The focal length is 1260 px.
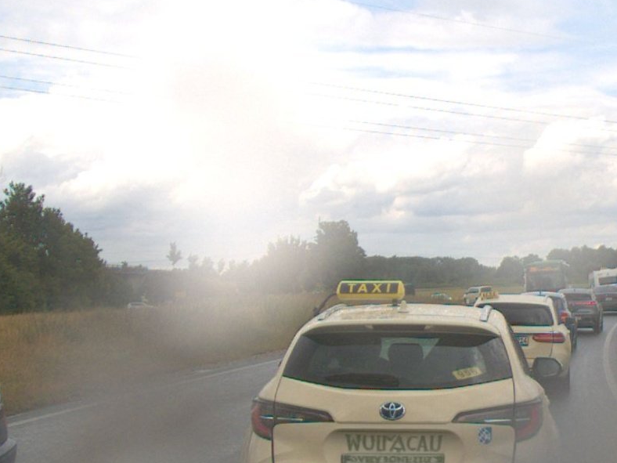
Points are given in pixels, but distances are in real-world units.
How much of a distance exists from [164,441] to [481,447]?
7503mm

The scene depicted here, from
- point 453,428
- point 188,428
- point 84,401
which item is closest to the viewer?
point 453,428

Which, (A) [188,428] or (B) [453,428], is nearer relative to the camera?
(B) [453,428]

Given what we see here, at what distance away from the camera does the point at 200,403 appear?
17738mm

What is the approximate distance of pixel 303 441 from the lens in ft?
20.4

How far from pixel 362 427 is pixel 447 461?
0.45m

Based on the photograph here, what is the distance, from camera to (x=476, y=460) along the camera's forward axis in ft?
20.0

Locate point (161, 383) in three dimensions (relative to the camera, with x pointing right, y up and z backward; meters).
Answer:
(-2.47, -2.46, -21.87)

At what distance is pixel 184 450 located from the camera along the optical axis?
12.5 meters

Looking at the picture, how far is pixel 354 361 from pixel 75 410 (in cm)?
1067

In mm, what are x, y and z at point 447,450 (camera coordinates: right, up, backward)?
(673, -1019, -6102)

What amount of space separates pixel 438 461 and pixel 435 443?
0.38 ft

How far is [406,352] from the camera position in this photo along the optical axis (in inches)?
275

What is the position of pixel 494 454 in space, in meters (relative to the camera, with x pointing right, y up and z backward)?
(0.90, -1.04, -6.10)

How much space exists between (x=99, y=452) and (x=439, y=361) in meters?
5.05

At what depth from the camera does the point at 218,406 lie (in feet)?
56.5

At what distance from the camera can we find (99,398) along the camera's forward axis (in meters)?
19.2

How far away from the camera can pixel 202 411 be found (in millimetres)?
16570

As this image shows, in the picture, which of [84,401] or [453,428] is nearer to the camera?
[453,428]

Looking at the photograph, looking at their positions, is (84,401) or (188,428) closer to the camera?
(188,428)

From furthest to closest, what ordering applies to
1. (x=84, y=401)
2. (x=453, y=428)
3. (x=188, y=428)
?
(x=84, y=401) > (x=188, y=428) > (x=453, y=428)

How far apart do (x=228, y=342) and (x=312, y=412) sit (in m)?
29.8

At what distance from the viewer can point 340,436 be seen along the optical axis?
6145 mm
